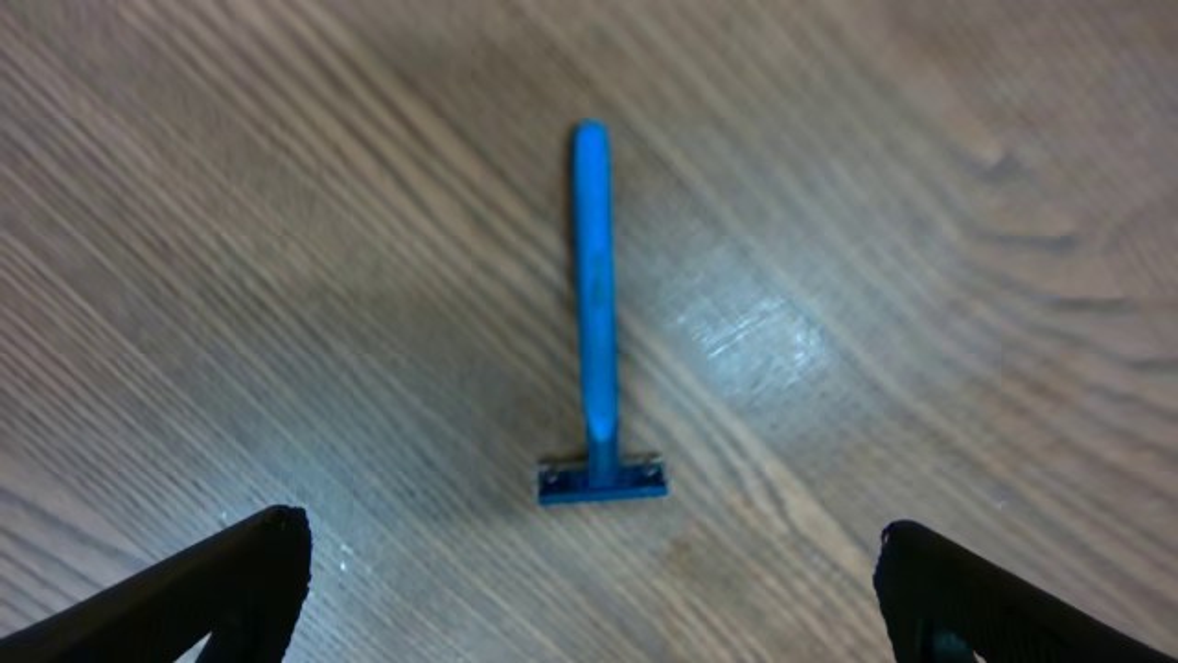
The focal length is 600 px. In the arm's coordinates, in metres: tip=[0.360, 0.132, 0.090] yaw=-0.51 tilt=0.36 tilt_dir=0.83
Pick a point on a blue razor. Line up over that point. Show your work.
Blue razor: at (608, 477)
Going straight down, the gripper lands at: (561, 407)
Error right in the picture ≈ 0.014 m
Error up in the picture ≈ -0.019 m
Picture right, in the arm's axes = (cos(yaw), sin(yaw)) = (cos(-0.51), sin(-0.51)) = (0.873, -0.488)
Picture up, in the arm's axes = (-sin(yaw), cos(yaw)) = (0.488, 0.873)
Move = error right * picture right + error up * picture up = 0.014 * (0.873, -0.488) + (-0.019) * (0.488, 0.873) = (0.003, -0.023) m
Goal = tip + move = (0.360, 0.132) + (0.003, -0.023) = (0.363, 0.109) m
Length of the move = sqrt(0.003^2 + (-0.023)^2) = 0.023 m
Lined up already (within 0.02 m)? 0.023 >= 0.02, so no
